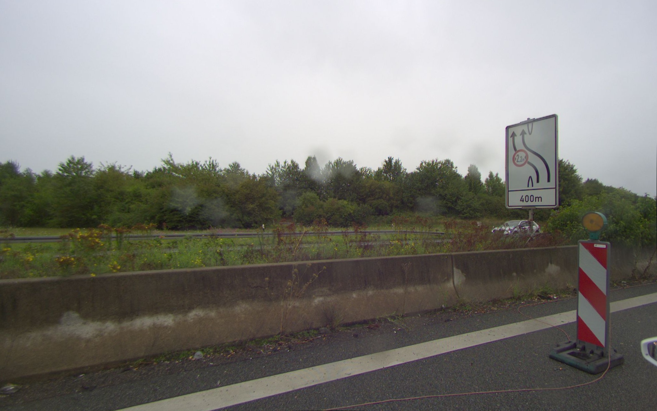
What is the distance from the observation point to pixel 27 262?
11.2 feet

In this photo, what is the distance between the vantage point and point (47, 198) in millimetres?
33145

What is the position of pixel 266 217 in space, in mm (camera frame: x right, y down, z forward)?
(-7109, 1035, 37310)

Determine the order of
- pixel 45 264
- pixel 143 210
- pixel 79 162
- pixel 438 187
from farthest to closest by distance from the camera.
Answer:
1. pixel 438 187
2. pixel 79 162
3. pixel 143 210
4. pixel 45 264

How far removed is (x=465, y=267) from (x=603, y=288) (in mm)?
3257

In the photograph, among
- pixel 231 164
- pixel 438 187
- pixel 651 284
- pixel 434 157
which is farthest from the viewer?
pixel 231 164

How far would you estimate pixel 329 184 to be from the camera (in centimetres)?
6187

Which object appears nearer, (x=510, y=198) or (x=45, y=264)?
(x=45, y=264)

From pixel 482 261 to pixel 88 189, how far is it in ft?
140

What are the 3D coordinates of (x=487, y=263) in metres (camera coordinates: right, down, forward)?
(2.70, 0.93, 5.80)

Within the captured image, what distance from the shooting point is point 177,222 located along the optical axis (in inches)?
1246

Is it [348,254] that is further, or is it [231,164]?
[231,164]

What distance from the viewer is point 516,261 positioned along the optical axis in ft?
20.3

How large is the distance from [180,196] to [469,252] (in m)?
30.7

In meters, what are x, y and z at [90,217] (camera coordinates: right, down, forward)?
(-26.11, 0.99, 36.58)

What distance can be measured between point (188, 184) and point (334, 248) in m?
31.7

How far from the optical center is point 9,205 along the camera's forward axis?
1450 inches

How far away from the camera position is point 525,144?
26.5 feet

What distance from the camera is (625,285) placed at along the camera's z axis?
692 centimetres

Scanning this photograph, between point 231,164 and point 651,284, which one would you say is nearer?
point 651,284

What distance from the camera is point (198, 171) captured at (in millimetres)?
37403

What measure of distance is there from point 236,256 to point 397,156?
7059 cm

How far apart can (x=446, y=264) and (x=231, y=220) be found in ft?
101
